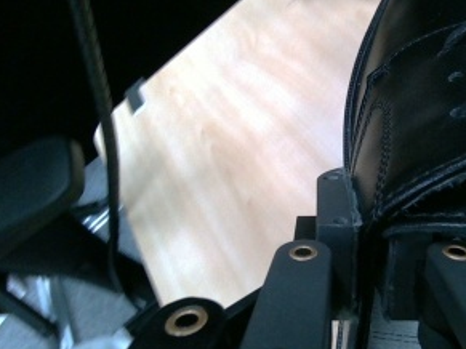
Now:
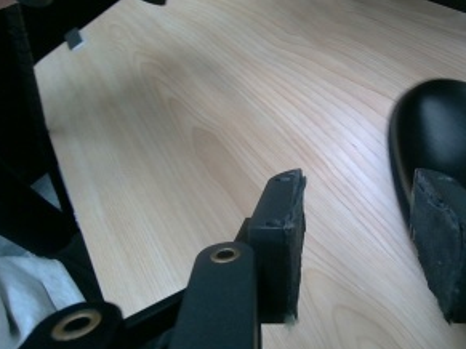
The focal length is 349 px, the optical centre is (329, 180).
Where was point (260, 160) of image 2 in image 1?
hidden
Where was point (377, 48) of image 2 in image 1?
out of view
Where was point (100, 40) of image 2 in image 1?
[162, 104]
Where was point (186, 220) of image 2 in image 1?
out of view
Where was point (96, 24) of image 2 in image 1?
[156, 84]
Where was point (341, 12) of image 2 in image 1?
hidden
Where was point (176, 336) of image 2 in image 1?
on the gripper
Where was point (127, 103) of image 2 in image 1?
[203, 195]
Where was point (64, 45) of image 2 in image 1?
[126, 105]
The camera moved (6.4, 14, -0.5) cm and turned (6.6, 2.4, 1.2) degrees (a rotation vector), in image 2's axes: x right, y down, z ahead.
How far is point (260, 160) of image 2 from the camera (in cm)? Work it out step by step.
Same point in image 1: hidden, so can't triangulate
Depth ~ 26.9 cm
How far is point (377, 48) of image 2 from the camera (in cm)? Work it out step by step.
Same point in image 1: out of view, so can't triangulate
Depth ~ 28.9 cm
